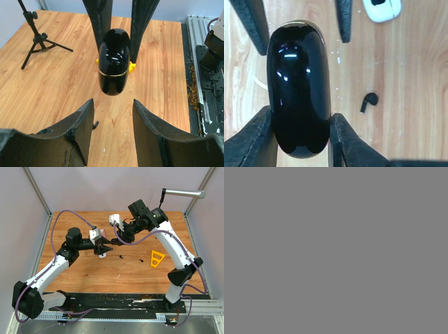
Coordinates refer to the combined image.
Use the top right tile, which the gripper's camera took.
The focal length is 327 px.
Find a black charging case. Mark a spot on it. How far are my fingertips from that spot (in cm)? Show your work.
Where the fingertips would meet: at (303, 116), depth ≈ 14.9 cm
Black charging case: at (299, 76), depth ≈ 11.5 cm
Ahead = object depth − fingertip depth = 11.5 − 14.9 = -3.4 cm
Right of the fingertips ≈ 0.0 cm
Down from the fingertips ≈ -1.9 cm
Straight-line distance = √(ahead² + right² + down²) = √((-3.4)² + 0.0² + (-1.9)²) = 3.9 cm
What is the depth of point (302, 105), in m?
0.12
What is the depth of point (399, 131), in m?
0.44
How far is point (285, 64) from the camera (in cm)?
11.5
